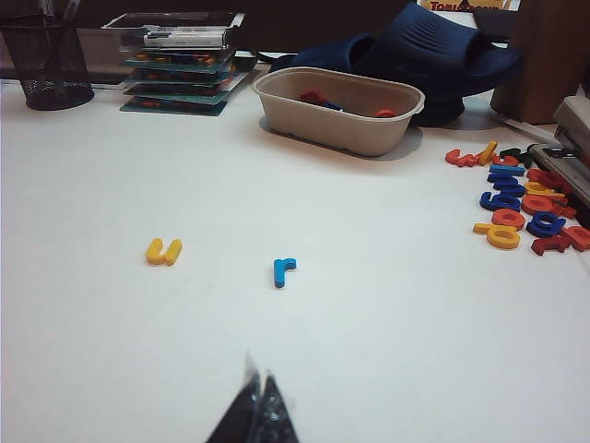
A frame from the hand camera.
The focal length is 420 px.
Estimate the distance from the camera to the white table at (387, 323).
0.266 meters.

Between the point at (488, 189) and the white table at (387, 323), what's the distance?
0.201 meters.

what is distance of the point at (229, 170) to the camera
0.420 meters.

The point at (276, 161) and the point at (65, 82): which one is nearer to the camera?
The point at (276, 161).

